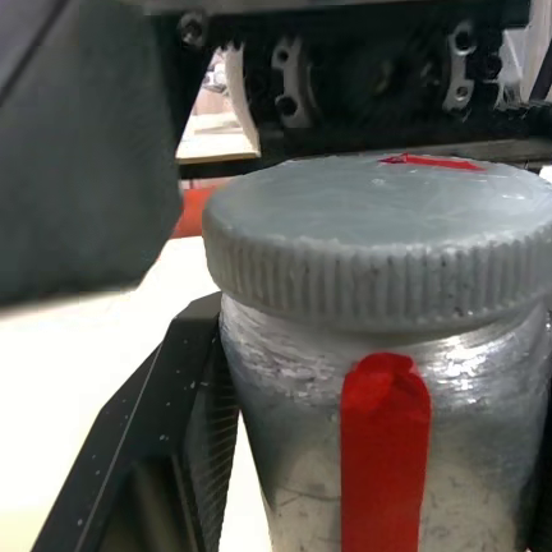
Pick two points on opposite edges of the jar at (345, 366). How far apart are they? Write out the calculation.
Actual size ≈ 4.2 cm
Edge pixels: (230, 366), (551, 366)
Apparent size = 551 - 230 = 321 px
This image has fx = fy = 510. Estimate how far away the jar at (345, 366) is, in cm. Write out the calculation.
Depth = focal length × actual size / apparent size = 510 × 4.2 / 321 = 6.7 cm
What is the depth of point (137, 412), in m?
0.064
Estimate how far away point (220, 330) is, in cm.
7.5
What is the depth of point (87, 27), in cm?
6.5
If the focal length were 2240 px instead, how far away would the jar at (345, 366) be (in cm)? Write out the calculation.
Depth = focal length × actual size / apparent size = 2240 × 4.2 / 321 = 29.3 cm
